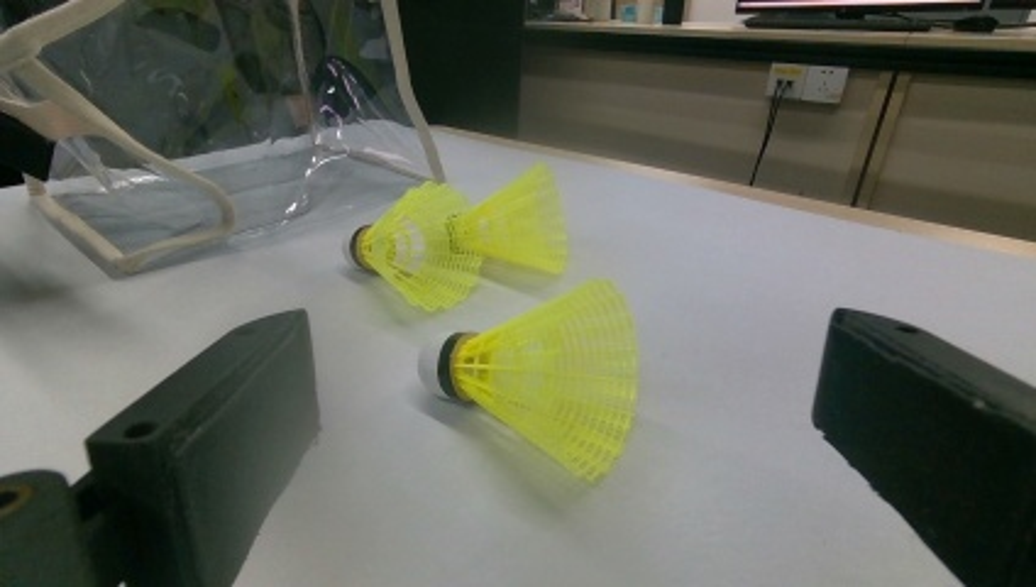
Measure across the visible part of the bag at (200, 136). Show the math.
Physical span: about 23.6 cm
Edges: (47, 136), (428, 136)
Apparent span = 428 - 47 = 381 px
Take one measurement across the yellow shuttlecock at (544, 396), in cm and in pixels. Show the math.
Physical span: about 5.6 cm
Edges: (515, 318), (574, 474)
Apparent span = sqrt((574 - 515)^2 + (474 - 318)^2) = 167 px
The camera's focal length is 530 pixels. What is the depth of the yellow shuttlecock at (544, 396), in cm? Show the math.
Depth = focal length * physical span / apparent span = 530 * 5.6 / 167 = 17.8 cm
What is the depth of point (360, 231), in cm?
29.7
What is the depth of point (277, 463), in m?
0.072
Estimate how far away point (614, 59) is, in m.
1.662
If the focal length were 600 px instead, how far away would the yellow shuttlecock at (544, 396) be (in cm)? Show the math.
Depth = focal length * physical span / apparent span = 600 * 5.6 / 167 = 20.1 cm
